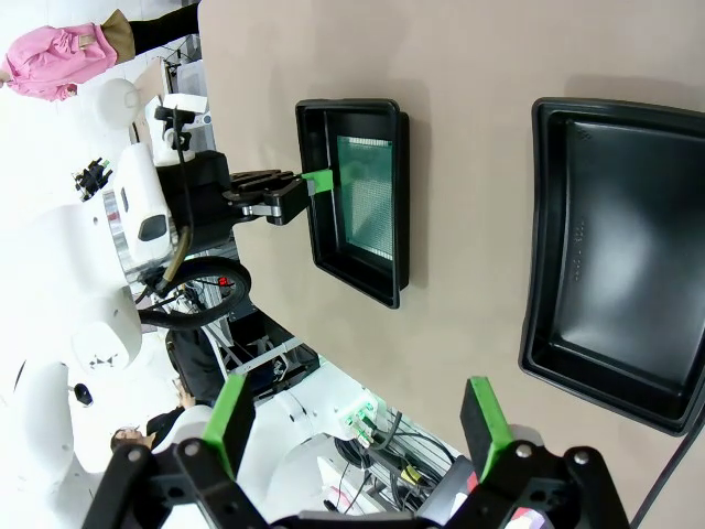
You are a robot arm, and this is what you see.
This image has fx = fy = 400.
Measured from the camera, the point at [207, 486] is 7.6 centimeters away.
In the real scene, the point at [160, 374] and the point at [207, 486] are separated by 321.4 centimeters, point to point.
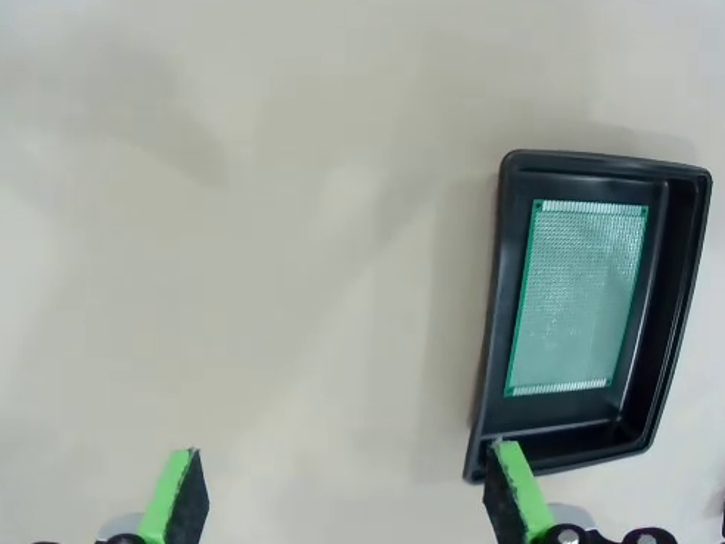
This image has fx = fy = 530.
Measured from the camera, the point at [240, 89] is 23.7 centimeters away.
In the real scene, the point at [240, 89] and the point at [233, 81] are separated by 0.5 centimeters, point to point.
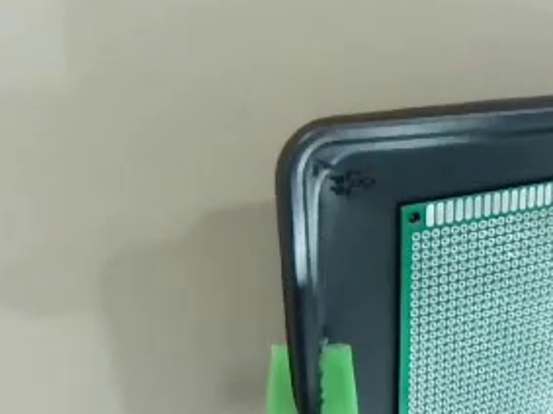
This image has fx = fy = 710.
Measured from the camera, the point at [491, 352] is 16.9 centimeters away.
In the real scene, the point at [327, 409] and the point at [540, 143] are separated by 7.8 centimeters, point to point.
